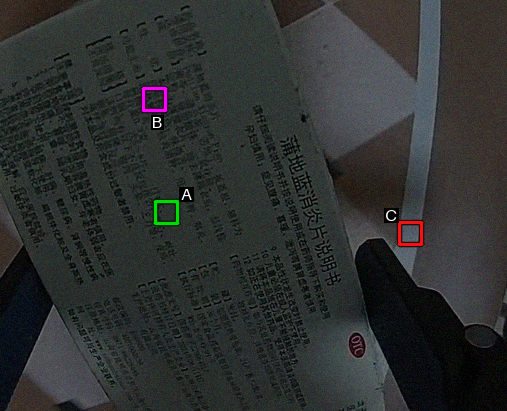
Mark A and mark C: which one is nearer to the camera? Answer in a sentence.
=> Of the two, mark A and mark C, the one nearest the camera is mark A.
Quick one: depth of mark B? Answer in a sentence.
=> The camera is separated from mark B by 88 mm.
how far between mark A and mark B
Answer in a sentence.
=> The direct distance between mark A and mark B works out to 24 mm.
